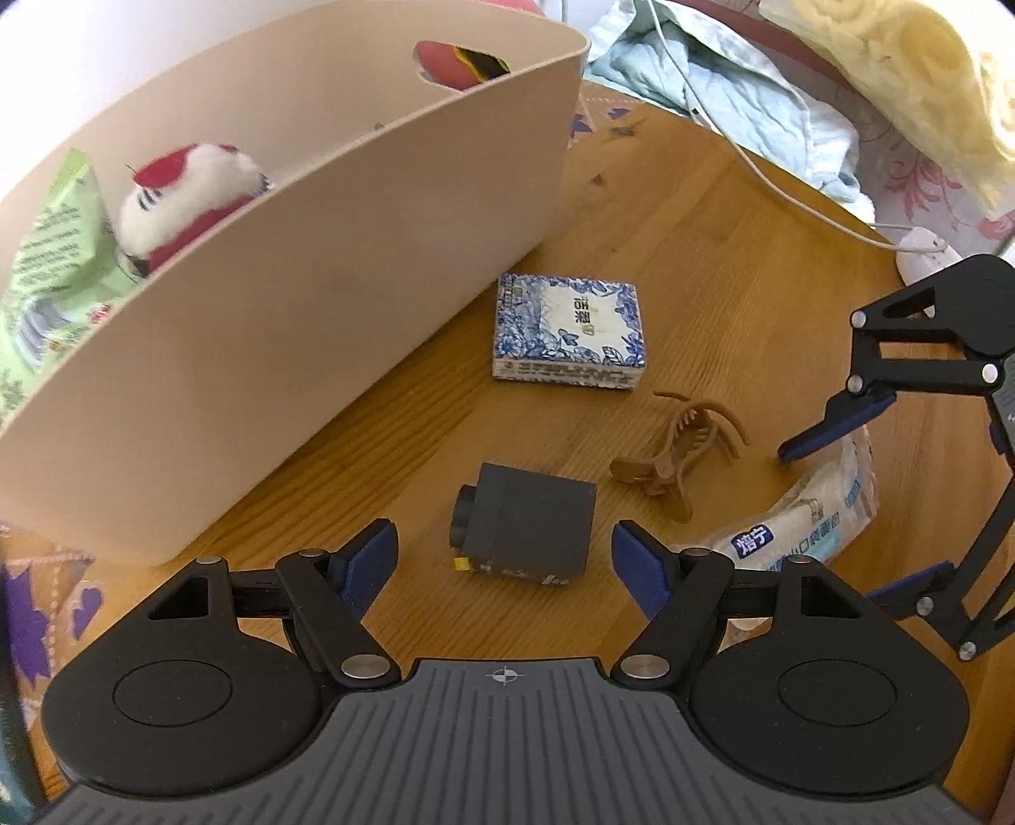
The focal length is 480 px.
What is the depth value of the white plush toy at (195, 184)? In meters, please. 0.113
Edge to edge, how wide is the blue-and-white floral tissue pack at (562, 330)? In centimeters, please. 6.2
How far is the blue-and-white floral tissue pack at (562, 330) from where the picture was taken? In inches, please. 7.6
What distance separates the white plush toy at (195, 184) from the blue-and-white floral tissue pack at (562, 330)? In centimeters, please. 14.9
